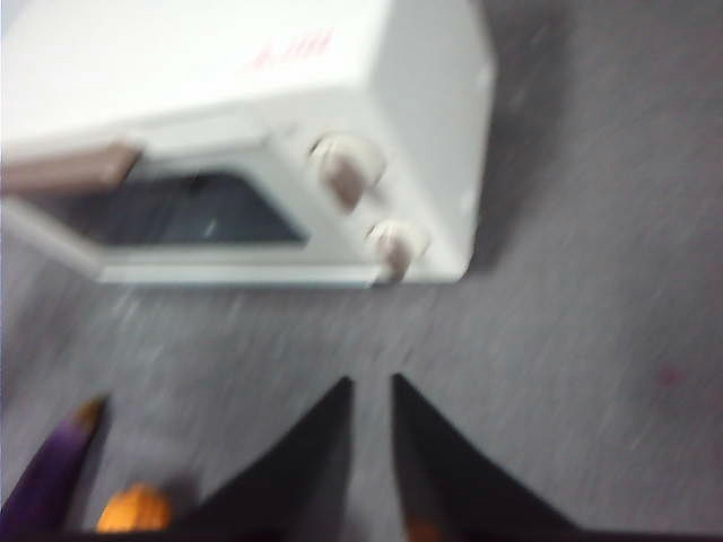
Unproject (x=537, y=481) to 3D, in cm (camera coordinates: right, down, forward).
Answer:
(9.4, 12.0, 28.9)

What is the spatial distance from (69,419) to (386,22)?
0.420 meters

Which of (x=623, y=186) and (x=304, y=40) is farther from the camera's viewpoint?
(x=623, y=186)

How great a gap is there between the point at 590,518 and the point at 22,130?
1.285ft

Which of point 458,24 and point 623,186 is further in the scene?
point 623,186

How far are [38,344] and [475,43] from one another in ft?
1.624

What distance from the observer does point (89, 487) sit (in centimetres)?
40.4

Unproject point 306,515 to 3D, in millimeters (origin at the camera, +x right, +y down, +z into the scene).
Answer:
(-9, 35, 73)

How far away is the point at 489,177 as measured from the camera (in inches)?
16.25

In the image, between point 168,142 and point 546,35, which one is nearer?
point 168,142

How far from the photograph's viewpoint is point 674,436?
27.4 centimetres

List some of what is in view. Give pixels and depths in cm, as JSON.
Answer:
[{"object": "tabletop", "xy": [588, 374], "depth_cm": 30.8}]

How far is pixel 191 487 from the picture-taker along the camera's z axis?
0.369m

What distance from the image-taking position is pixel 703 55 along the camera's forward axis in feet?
1.303

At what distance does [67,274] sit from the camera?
558 mm

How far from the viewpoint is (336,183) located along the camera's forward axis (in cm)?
24.2

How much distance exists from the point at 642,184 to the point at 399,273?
19.0 cm

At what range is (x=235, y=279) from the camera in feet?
1.389
